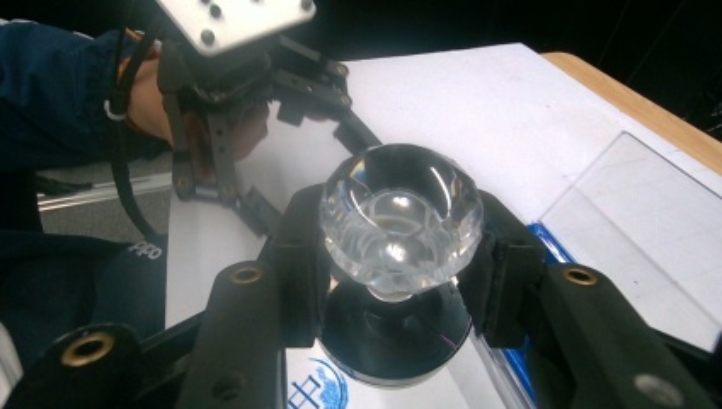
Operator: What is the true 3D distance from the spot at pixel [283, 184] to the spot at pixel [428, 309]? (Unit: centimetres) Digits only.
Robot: 24.5
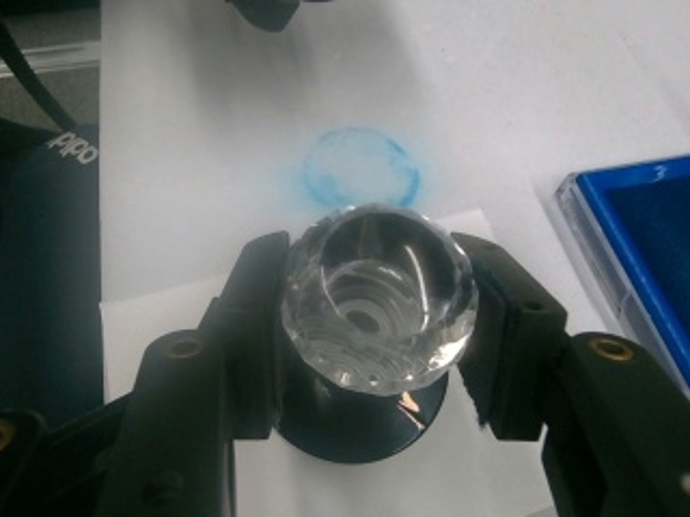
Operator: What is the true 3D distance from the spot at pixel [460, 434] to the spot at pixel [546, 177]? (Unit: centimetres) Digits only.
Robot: 11.5
